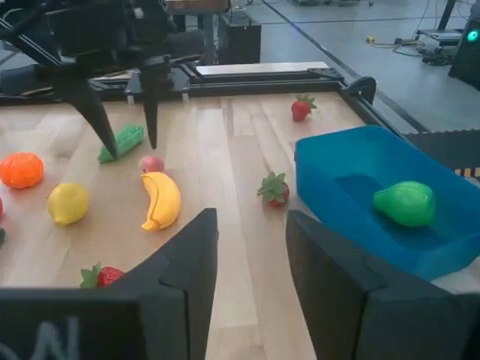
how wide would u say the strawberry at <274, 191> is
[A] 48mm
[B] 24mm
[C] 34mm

C

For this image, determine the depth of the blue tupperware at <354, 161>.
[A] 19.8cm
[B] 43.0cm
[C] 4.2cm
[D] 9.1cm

B

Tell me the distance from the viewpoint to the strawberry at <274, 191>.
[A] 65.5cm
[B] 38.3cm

B

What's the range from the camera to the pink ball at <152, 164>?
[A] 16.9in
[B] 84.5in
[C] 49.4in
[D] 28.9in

A

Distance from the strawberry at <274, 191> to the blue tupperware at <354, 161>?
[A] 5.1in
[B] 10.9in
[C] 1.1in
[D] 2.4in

A

